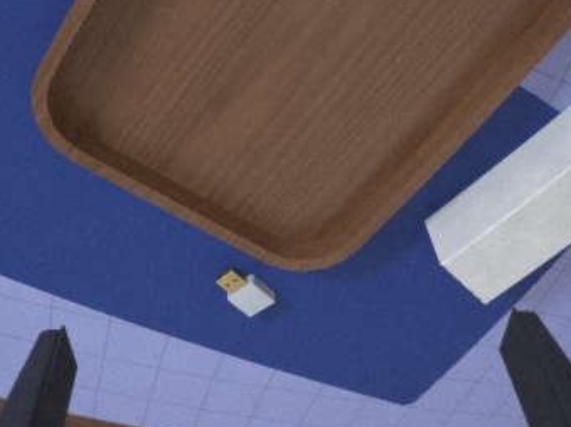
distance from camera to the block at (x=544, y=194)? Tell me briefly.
Relative to the camera, the block at (x=544, y=194) sits at a depth of 26.7 centimetres.
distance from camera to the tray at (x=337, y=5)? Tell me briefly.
Relative to the camera, the tray at (x=337, y=5) sits at a depth of 24.4 centimetres.
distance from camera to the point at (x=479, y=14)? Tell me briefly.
Relative to the camera, the point at (x=479, y=14) sits at a depth of 24.9 centimetres.
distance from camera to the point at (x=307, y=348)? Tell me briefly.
Relative to the camera, the point at (x=307, y=348) sits at a depth of 37.1 centimetres.
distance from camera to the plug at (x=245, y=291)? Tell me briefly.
Relative to the camera, the plug at (x=245, y=291) sits at a depth of 32.8 centimetres.
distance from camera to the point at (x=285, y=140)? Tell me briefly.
Relative to the camera, the point at (x=285, y=140) sits at a depth of 28.1 centimetres.
